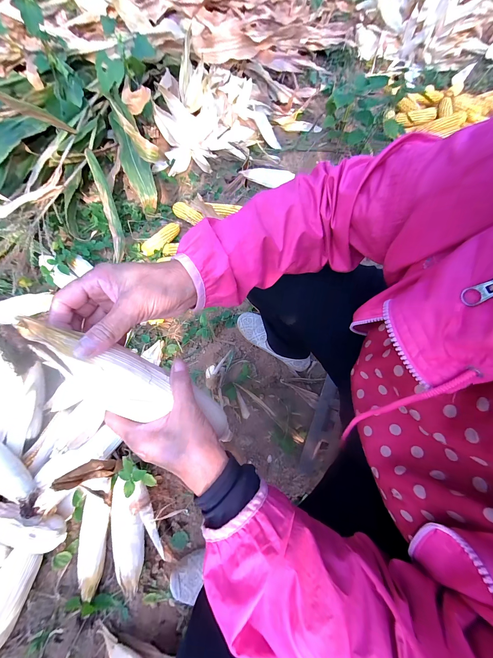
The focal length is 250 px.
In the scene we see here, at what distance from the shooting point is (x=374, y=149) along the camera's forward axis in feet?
3.557

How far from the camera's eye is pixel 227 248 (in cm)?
25.0

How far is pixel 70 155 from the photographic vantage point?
34.54 inches

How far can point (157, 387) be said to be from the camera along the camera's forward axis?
24.9 centimetres

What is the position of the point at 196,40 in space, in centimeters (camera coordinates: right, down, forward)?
(-19.2, -112.0, 98.4)

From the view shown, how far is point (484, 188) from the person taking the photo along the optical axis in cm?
16.1

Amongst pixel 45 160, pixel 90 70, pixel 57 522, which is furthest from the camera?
pixel 90 70

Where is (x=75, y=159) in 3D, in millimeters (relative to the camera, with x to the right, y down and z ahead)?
(-601, -596, 893)

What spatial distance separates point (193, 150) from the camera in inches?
40.68

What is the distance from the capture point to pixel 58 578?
0.530 meters

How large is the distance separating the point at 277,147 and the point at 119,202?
2.416 ft

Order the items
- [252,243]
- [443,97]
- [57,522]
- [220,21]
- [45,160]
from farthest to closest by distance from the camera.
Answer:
[220,21] > [443,97] > [45,160] > [57,522] > [252,243]

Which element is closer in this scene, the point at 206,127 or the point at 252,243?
the point at 252,243

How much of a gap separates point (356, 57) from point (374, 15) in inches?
12.82

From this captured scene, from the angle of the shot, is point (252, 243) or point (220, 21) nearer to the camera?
point (252, 243)

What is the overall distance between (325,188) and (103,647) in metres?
0.874

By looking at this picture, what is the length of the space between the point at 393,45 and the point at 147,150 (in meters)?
1.643

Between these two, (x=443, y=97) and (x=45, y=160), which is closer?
(x=45, y=160)

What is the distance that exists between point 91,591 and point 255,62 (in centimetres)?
187.8

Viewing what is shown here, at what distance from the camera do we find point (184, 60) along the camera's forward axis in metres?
1.009

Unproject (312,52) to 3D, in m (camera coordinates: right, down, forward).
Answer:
(0.353, -1.489, 1.364)

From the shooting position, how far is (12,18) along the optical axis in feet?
2.922

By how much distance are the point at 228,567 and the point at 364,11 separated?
8.696ft
